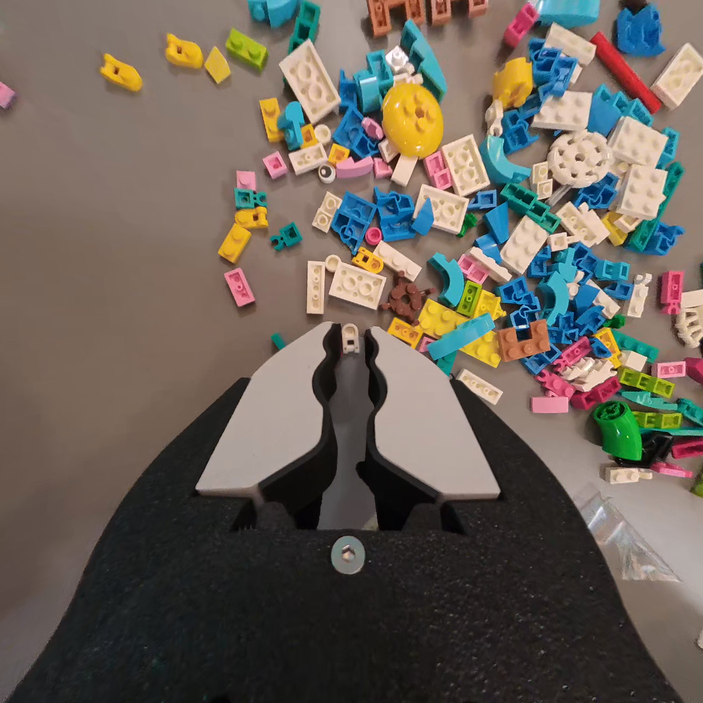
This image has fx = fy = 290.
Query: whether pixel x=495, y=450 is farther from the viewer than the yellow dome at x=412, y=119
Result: no
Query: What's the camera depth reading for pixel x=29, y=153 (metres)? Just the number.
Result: 0.127
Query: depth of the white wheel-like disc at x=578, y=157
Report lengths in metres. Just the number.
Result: 0.144
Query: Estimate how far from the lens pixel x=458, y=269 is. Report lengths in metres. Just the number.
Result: 0.140
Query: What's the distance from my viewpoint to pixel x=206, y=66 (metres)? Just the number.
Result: 0.128
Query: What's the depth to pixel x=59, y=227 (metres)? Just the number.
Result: 0.131
